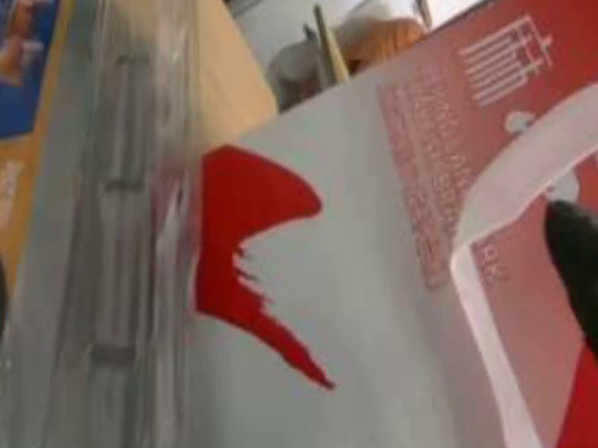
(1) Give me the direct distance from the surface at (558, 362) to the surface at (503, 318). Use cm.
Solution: 2.4 cm
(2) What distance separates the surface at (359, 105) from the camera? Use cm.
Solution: 37.4 cm
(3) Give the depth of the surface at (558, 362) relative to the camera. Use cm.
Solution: 28.7 cm
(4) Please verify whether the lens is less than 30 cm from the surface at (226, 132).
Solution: no
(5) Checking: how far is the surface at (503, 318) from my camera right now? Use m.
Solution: 0.293 m
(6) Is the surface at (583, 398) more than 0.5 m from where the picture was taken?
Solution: no
